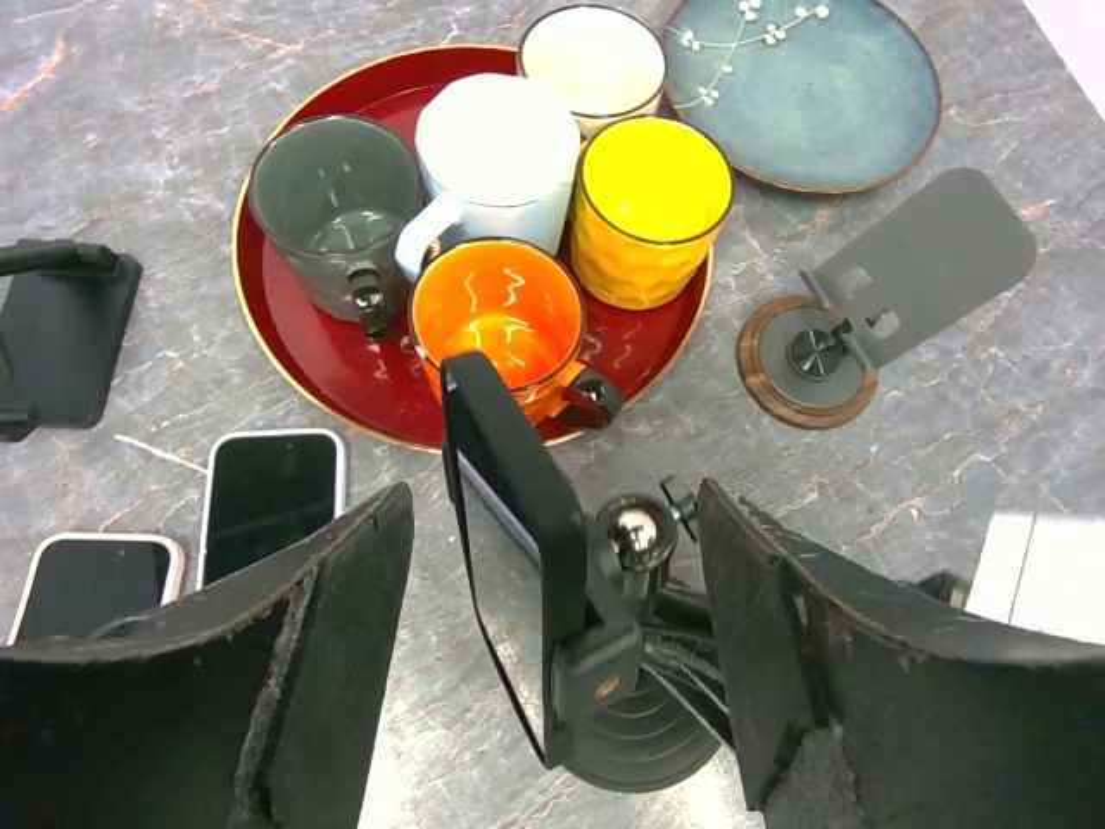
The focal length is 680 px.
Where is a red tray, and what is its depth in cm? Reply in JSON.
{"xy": [366, 380], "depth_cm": 41.1}
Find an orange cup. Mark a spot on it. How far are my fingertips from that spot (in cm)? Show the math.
Where the fingertips would meet: at (554, 502), depth ~ 14.9 cm
Orange cup: at (496, 297), depth ~ 40.1 cm
Forward = object depth - fingertip depth = 40.1 - 14.9 = 25.2 cm
Right of the fingertips ~ -3.7 cm
Down from the fingertips ~ -8.9 cm
Total distance = sqrt(forward**2 + right**2 + down**2) = sqrt(25.2**2 + (-3.7)**2 + (-8.9)**2) = 27.0 cm
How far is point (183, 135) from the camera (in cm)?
46.4
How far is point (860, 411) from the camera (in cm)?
43.1
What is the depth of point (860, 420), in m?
0.434
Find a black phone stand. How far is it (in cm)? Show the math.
Location: (71, 294)
Edges: (70, 240), (70, 427)
Span in pixels = 427 - 240 = 187 px
Actual span ~ 11.0 cm
Depth = focal length * actual span / span in pixels = 680 * 11.0 / 187 = 40.0 cm
